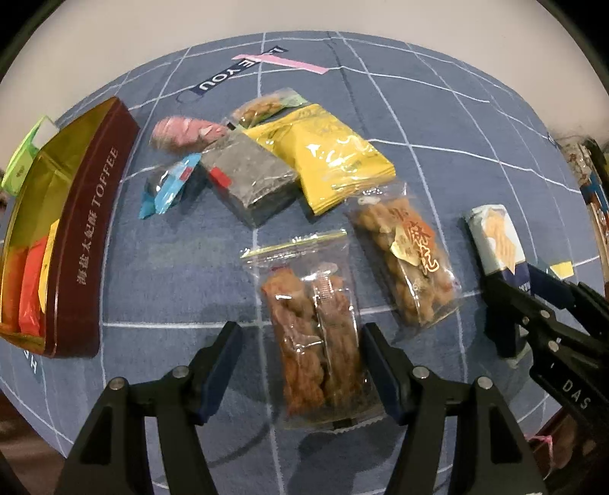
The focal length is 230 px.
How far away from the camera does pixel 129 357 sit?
115mm

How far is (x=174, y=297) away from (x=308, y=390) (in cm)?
9.5

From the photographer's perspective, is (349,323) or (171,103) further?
(171,103)

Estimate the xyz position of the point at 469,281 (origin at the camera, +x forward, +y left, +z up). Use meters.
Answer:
(0.131, -0.117, -0.013)

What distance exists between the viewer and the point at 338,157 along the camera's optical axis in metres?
0.134

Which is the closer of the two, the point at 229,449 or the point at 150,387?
the point at 150,387

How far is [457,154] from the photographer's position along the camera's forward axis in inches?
6.43

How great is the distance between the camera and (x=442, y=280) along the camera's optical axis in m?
0.113

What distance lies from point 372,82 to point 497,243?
204 mm

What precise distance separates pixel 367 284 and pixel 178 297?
0.371 ft

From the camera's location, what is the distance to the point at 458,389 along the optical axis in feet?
0.206

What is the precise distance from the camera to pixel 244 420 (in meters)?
0.108

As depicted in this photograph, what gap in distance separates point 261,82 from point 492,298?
0.276m

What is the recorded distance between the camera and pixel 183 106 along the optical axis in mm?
178

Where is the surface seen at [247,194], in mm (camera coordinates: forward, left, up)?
(118, 28, 36)

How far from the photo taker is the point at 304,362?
0.317 feet
